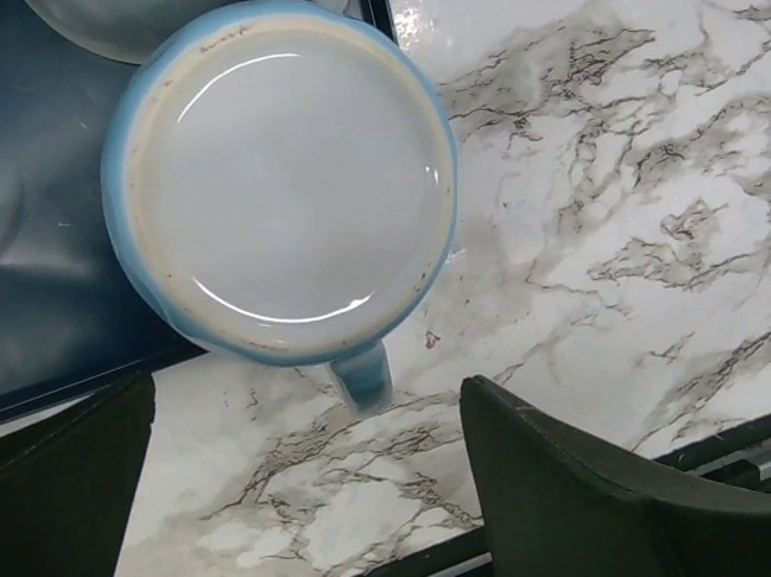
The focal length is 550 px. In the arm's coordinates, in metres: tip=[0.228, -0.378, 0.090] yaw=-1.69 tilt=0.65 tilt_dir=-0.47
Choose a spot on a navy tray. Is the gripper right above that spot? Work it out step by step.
Navy tray: pixel (10, 311)
Where the gripper would land: (265, 321)
Offset right in the image: about -0.092 m
Offset up in the image: about 0.010 m
Image right, in the arm's axes = (cos(yaw), sin(yaw)) = (cos(-1.69), sin(-1.69)) = (-0.119, -0.993)
Image up, in the arm's axes = (-sin(yaw), cos(yaw)) = (0.993, -0.119)
Move = offset right * image right + offset up * image up = -0.092 * (-0.119, -0.993) + 0.010 * (0.993, -0.119) = (0.021, 0.090) m
New position = tip + move = (0.228, -0.378) + (0.021, 0.090) = (0.249, -0.288) m
Distance to move = sqrt(0.021^2 + 0.090^2) = 0.092 m
Lined up (within 0.02 m)? 0.092 >= 0.02, so no
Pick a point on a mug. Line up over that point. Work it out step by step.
Mug: pixel (279, 162)
Where the gripper would land: (265, 321)
Offset right in the image: about -0.008 m (measured parallel to the ground, though from here the point appears right of the landing spot)
Offset up in the image: about 0.059 m
Image right, in the arm's axes = (cos(yaw), sin(yaw)) = (cos(-1.69), sin(-1.69)) = (-0.119, -0.993)
Image up, in the arm's axes = (-sin(yaw), cos(yaw)) = (0.993, -0.119)
Move = offset right * image right + offset up * image up = -0.008 * (-0.119, -0.993) + 0.059 * (0.993, -0.119) = (0.060, 0.001) m
New position = tip + move = (0.228, -0.378) + (0.060, 0.001) = (0.288, -0.377) m
Distance to move = sqrt(0.060^2 + 0.001^2) = 0.060 m
Lined up already (within 0.02 m)? 0.060 >= 0.02, so no
